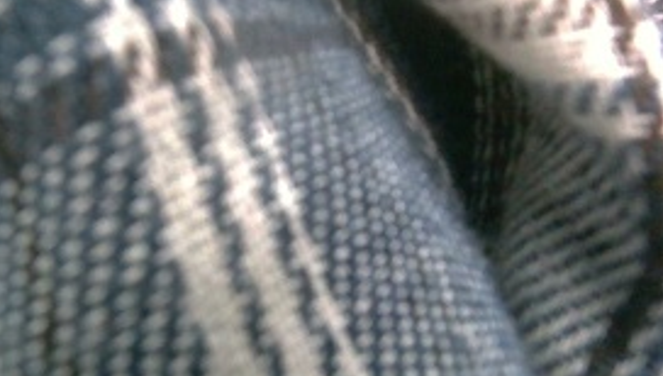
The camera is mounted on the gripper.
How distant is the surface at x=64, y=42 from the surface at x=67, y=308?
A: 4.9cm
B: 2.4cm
B
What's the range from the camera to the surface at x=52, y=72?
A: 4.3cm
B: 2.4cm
A
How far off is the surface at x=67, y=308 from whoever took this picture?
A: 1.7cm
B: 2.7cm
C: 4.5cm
C
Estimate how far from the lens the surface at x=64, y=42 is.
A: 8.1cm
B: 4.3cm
B
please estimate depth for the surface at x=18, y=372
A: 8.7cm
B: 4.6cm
B
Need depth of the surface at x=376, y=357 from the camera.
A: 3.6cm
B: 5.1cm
B
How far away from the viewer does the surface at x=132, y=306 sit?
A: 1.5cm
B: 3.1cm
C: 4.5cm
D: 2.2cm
C
